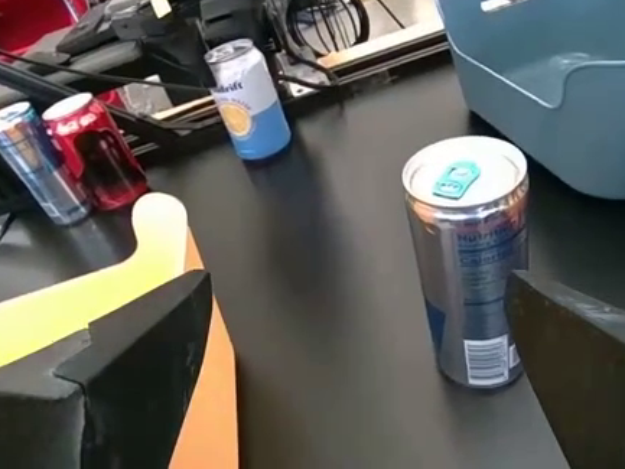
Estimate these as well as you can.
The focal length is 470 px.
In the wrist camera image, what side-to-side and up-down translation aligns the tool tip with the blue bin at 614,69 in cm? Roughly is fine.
right by 16 / up by 4
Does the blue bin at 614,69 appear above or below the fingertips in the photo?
above
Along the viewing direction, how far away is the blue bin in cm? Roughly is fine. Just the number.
27
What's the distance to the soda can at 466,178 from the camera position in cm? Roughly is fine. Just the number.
20
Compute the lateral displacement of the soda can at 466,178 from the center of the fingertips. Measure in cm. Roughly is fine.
right by 6
